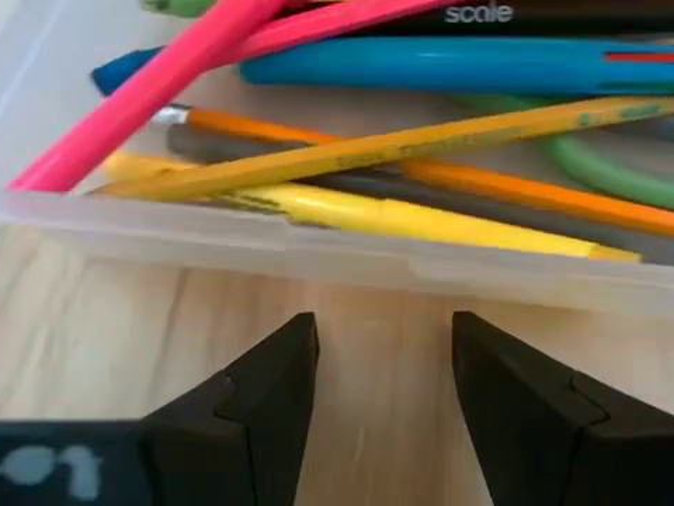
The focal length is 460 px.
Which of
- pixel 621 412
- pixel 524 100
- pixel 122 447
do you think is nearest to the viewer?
pixel 122 447

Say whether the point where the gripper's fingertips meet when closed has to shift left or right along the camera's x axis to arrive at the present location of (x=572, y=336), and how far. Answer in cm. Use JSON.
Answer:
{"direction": "right", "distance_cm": 4.5}

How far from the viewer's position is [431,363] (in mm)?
111

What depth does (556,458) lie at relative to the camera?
0.06 meters

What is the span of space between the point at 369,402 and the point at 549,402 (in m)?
0.05

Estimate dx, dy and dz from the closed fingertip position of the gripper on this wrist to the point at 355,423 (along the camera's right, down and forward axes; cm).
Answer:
(-0.7, 1.9, -0.5)

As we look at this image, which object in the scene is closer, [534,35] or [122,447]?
[122,447]

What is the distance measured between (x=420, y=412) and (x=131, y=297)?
7.9 cm

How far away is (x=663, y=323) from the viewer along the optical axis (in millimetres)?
112

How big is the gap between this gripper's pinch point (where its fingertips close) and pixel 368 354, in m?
0.007

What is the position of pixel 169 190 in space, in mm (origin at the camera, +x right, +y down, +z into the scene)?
(-42, -15, 113)

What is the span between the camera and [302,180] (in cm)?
12.0

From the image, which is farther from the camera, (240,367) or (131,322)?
(131,322)

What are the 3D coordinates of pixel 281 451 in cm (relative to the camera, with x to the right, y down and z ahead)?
(-0.9, 3.2, 7.3)

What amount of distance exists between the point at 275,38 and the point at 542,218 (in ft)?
0.27

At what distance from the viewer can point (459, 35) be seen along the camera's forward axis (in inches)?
4.60

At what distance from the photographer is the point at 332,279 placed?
0.12 meters

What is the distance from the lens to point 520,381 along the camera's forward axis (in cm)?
7.1

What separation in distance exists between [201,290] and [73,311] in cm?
3.5

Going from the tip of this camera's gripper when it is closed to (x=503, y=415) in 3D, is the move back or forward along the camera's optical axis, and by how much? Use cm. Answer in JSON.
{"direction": "back", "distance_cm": 3.1}

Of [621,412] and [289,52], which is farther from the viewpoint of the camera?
[289,52]

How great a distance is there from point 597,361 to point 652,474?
0.07 meters

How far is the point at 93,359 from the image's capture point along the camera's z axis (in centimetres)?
11.5

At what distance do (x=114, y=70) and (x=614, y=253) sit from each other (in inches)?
5.33

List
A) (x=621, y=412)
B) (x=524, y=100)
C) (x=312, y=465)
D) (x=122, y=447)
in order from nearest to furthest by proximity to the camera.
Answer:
1. (x=122, y=447)
2. (x=621, y=412)
3. (x=312, y=465)
4. (x=524, y=100)

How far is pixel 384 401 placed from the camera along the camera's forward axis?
0.11 m

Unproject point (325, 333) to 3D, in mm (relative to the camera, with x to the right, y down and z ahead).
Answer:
(-3, 20, 113)
